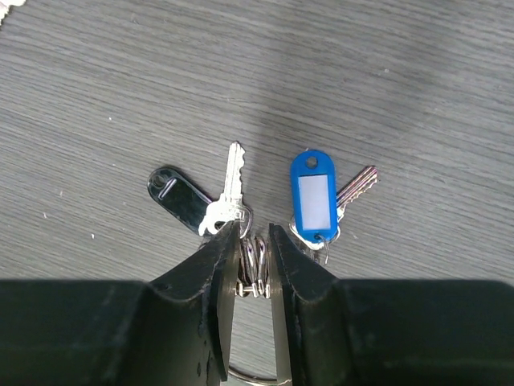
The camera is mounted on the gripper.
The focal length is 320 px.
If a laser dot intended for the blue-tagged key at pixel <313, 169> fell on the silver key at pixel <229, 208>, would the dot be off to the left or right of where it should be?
Left.

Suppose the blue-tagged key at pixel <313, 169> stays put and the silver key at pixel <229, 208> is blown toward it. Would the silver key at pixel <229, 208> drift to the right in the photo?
Yes.

